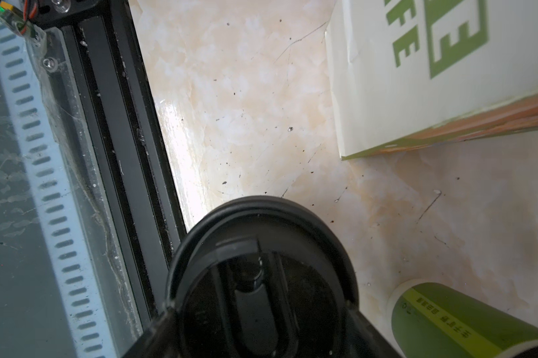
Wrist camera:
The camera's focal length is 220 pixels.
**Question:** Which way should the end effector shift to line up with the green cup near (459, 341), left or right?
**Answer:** right

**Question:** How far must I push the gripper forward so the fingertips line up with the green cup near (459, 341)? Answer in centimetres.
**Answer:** 1.6

